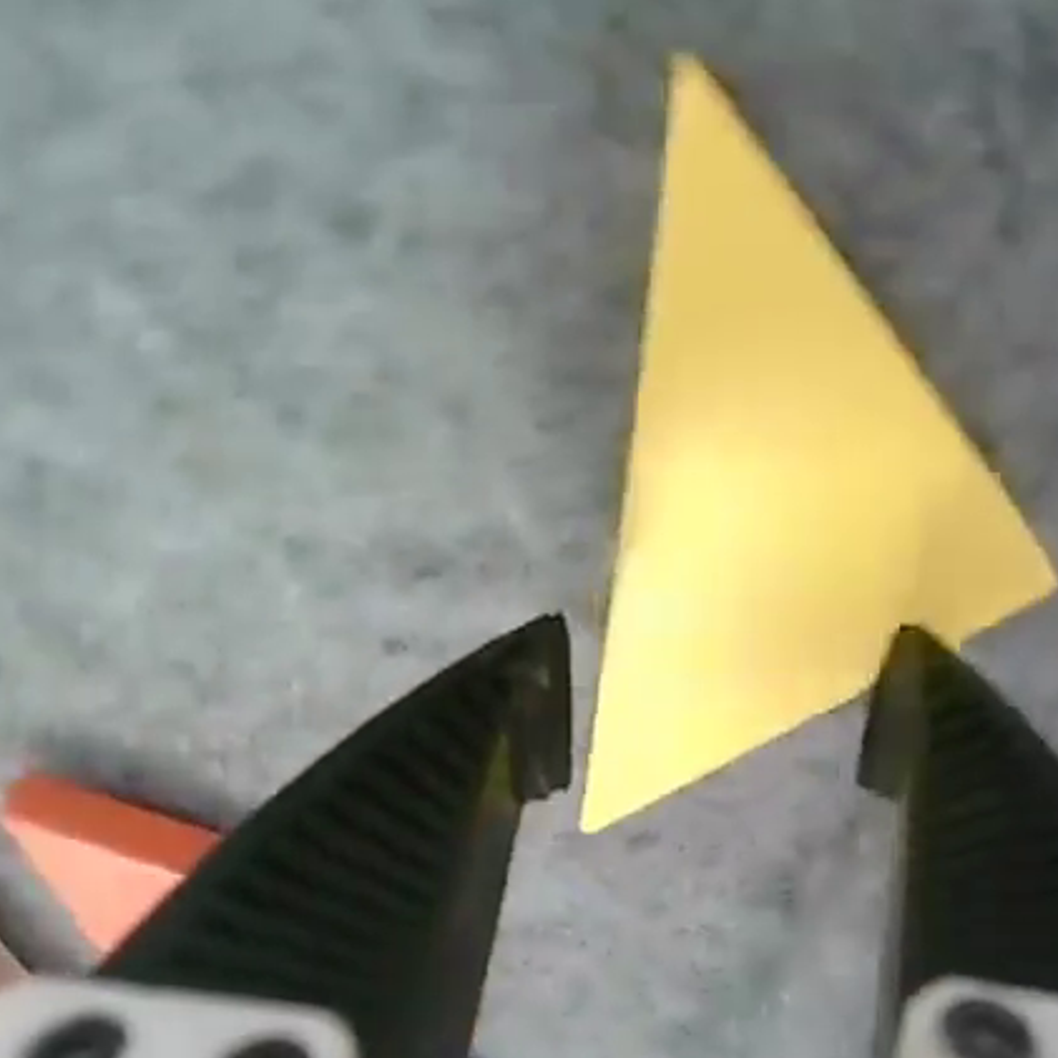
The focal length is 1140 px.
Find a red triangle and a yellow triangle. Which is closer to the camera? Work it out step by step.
Red triangle: pixel (111, 855), depth ≈ 15.5 cm
Yellow triangle: pixel (815, 508), depth ≈ 13.3 cm
Comparison: 13.3 < 15.5
Closer to the camera: yellow triangle
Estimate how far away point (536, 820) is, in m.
0.16
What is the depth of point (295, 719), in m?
0.15
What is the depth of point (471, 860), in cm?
9.5
